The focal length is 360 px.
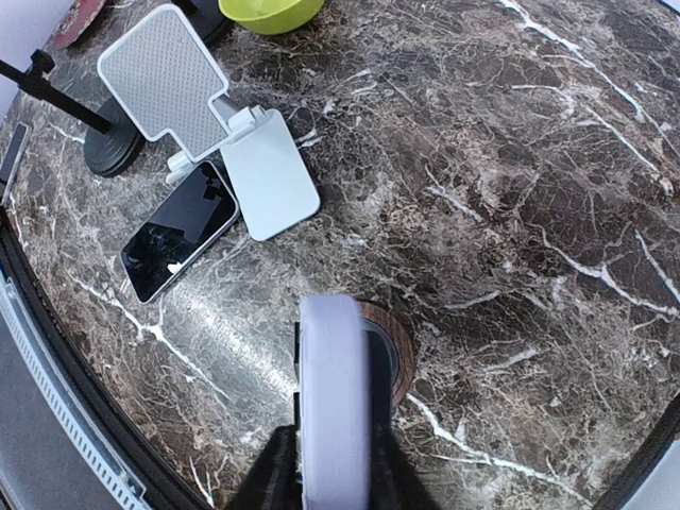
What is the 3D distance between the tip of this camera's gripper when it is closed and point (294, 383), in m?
0.198

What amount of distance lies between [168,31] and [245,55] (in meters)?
0.186

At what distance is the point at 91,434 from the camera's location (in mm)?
346

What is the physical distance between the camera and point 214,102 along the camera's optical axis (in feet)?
0.660

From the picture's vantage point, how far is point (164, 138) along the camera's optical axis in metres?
0.354

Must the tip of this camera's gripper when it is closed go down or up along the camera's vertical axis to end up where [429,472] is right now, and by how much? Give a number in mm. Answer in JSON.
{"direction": "down", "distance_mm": 117}

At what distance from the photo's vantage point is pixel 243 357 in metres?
0.298

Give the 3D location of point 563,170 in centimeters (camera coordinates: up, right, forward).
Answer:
(6.7, 18.2, 23.9)

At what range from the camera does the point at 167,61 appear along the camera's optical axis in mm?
179

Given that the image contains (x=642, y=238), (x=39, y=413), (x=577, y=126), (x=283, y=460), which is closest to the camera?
(x=283, y=460)

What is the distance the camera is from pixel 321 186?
29.4 cm

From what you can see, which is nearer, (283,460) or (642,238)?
(283,460)

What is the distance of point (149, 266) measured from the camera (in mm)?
331

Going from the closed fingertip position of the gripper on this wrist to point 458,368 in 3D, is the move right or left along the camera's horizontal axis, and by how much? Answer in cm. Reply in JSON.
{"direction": "right", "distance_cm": 9.4}

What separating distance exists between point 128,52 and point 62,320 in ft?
1.213

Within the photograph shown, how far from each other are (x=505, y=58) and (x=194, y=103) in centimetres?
25.4

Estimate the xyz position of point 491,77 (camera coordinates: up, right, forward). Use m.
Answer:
(0.151, 0.136, 0.262)

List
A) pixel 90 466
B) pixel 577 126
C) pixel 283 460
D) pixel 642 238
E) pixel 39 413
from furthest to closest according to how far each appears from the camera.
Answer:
1. pixel 39 413
2. pixel 90 466
3. pixel 577 126
4. pixel 642 238
5. pixel 283 460

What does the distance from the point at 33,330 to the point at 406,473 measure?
55.3 centimetres

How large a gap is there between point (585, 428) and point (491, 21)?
35.7 centimetres

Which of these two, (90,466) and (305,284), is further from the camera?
(90,466)

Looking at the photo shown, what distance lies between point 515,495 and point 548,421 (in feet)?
0.222

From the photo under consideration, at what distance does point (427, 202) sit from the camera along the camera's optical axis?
0.268m

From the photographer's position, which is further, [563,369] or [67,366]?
[67,366]

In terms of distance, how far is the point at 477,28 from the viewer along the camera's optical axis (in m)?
0.269

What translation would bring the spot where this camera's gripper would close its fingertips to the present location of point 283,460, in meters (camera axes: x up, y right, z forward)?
(0.006, -0.011, -0.020)

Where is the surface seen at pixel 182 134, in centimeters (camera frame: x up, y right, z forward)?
(7.7, -9.3, 20.8)
